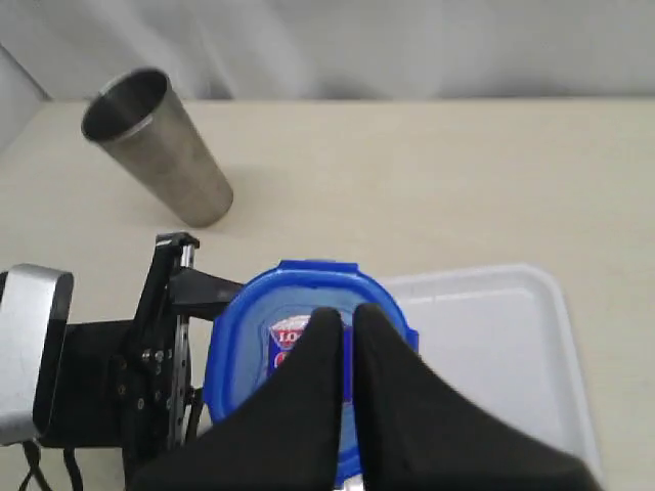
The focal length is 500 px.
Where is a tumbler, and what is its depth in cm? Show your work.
Location: (159, 148)
Edge pixels: (104, 88), (232, 198)
Size in the image = √((232 - 104)² + (198 - 88)²) = 169 px
Physical size ≈ 16.5 cm
Distance = focal length × physical size / size in the image = 500 × 16.5 / 169 = 48.8 cm
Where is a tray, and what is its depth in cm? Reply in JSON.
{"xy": [491, 349], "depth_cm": 38.3}
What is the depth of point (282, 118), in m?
0.618
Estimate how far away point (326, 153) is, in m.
0.557
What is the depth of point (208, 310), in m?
0.261
